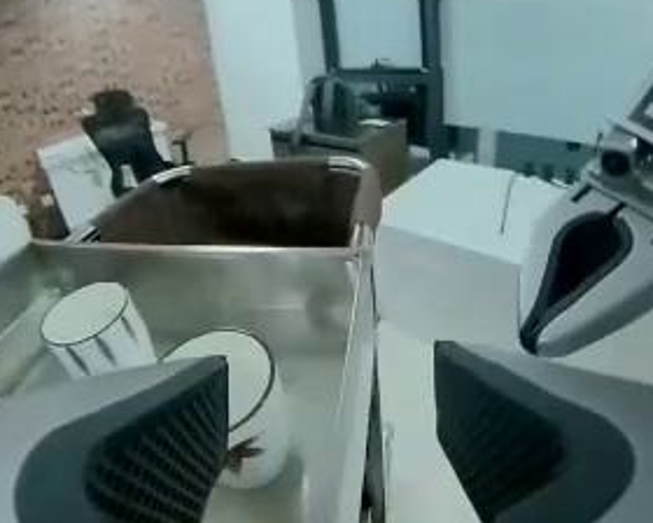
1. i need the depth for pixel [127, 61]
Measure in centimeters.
267
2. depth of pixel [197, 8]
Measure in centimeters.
290
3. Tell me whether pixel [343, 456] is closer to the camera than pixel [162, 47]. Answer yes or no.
Yes.
